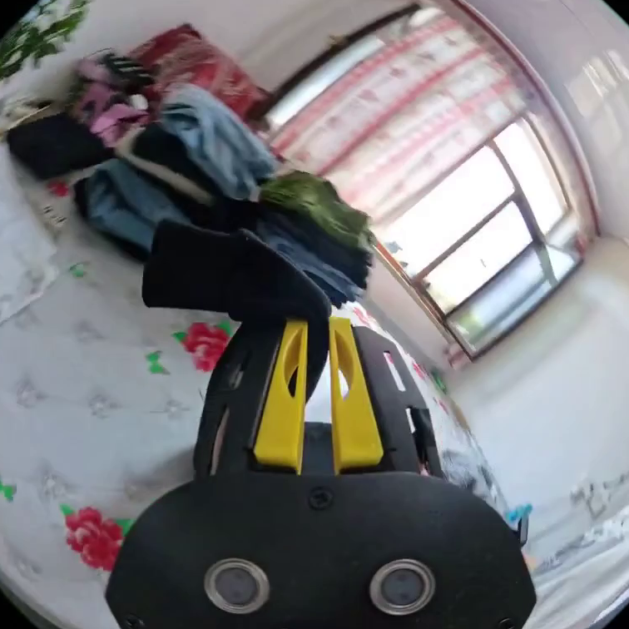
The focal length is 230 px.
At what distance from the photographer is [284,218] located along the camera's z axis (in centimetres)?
50.7

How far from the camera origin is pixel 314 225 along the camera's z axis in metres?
0.507

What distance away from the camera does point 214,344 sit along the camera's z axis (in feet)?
1.482

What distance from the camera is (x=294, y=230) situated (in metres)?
0.511

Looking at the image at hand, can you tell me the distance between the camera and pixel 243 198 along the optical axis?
49.6 cm

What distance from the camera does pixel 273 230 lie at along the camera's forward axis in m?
0.515
